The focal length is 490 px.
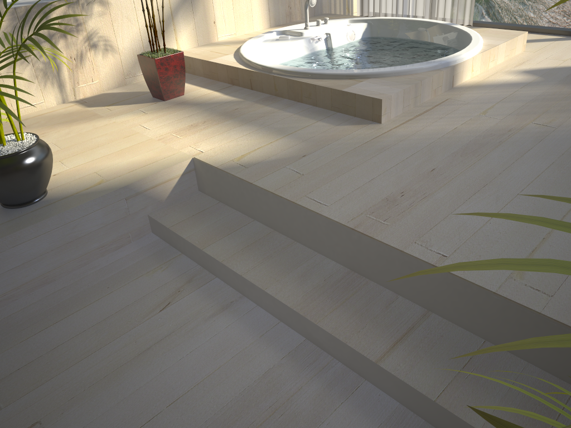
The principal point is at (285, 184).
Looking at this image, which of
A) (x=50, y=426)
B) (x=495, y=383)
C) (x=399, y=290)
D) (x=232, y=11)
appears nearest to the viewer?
(x=495, y=383)

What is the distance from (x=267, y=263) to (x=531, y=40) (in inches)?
115

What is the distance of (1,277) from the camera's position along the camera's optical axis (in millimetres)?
1783

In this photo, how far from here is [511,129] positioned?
2246 millimetres

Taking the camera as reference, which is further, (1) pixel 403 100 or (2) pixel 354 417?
(1) pixel 403 100

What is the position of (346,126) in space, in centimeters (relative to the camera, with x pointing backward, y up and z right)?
(-242, 29, 30)

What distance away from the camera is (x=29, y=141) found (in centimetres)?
190

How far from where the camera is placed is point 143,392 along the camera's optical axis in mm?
1439

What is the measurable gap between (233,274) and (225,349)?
29 centimetres

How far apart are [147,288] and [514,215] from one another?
181 cm

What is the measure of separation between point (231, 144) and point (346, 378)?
4.07ft

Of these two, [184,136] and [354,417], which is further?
[184,136]

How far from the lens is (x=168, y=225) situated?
6.75ft

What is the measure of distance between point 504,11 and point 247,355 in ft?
43.6

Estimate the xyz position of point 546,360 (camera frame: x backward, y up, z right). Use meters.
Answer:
(-1.28, -0.45, 0.67)

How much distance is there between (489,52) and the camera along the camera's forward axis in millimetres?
3011

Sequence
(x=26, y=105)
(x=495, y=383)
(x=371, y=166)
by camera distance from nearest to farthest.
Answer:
(x=495, y=383) < (x=371, y=166) < (x=26, y=105)

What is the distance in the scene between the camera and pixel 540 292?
4.29 ft

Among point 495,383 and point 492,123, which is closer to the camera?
point 495,383

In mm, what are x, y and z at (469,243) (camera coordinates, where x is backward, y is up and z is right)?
(-1515, -182, 565)

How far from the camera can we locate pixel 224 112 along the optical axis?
2725 mm

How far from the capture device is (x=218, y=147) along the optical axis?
230 centimetres

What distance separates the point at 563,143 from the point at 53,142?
2.39 m
